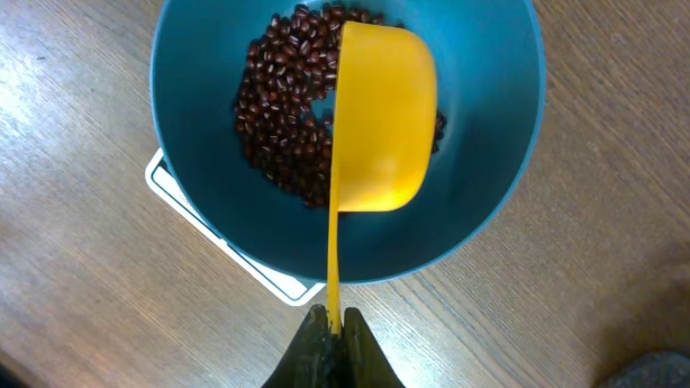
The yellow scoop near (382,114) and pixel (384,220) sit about 4.8 inches from each other.
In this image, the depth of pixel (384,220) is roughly 8.6 inches.
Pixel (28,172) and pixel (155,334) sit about 6.6 inches from each other.
